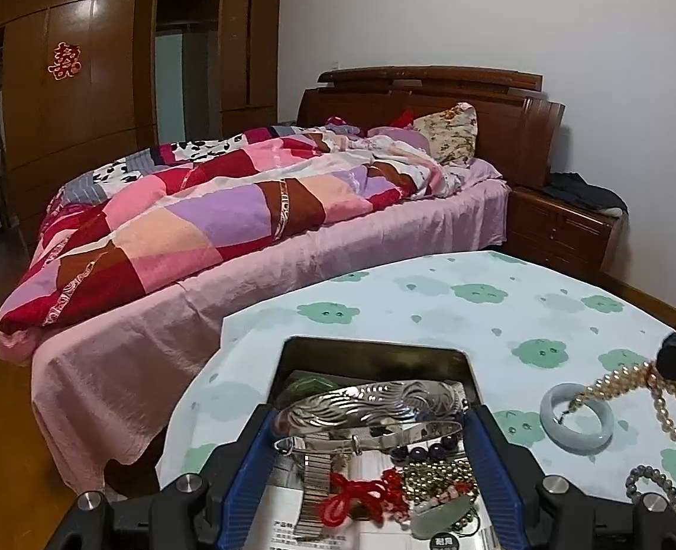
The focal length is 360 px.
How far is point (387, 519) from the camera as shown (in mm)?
185

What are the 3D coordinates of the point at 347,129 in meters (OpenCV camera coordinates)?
(0.044, -0.897, 2.129)

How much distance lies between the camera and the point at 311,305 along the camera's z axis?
1.329ft

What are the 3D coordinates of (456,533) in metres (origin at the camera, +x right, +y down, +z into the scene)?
(0.070, 0.156, 0.172)

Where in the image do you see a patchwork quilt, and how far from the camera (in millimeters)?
[225, 217], 874 millimeters

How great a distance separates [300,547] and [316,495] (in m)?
0.036

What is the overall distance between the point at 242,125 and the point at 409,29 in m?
1.779

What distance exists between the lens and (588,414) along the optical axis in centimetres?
25.2

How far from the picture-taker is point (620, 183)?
4.594 ft

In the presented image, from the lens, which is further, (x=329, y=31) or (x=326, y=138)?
(x=329, y=31)

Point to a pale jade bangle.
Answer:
(576, 424)

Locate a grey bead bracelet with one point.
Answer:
(653, 486)

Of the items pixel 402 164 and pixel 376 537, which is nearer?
pixel 376 537

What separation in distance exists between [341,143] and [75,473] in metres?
1.652

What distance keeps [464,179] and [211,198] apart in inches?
44.09

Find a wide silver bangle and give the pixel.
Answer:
[366, 409]

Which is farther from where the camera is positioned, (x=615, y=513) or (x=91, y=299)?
(x=91, y=299)

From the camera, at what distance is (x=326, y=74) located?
2592mm

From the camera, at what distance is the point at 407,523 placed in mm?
182

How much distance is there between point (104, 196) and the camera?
125.3 cm

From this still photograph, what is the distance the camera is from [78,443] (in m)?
0.603
